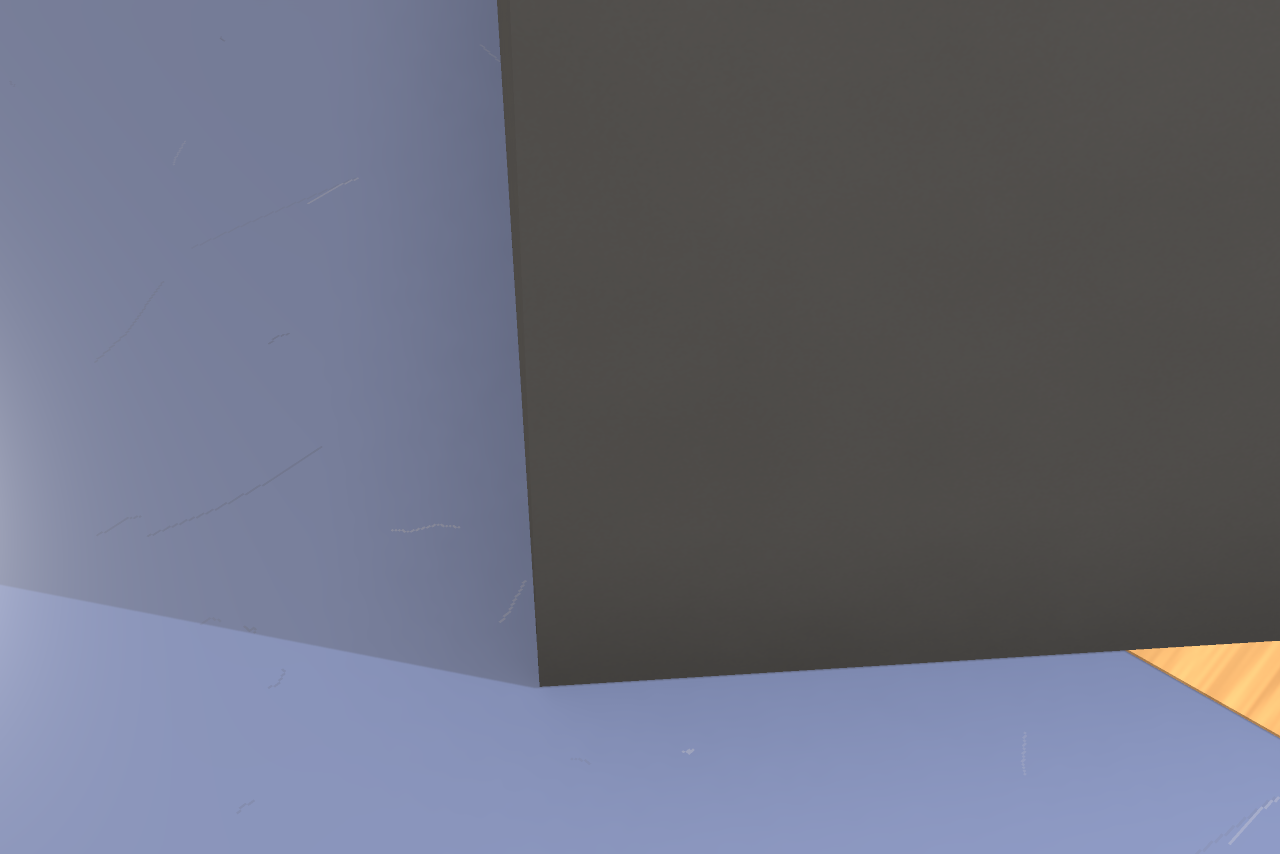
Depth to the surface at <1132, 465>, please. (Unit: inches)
13 inches.
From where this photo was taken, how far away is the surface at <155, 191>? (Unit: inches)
17 inches.
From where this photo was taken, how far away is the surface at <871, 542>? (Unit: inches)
13 inches.
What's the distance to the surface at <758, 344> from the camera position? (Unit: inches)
12 inches.
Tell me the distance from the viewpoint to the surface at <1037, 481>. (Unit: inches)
13 inches.
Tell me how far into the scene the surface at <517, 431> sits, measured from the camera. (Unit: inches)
15 inches.
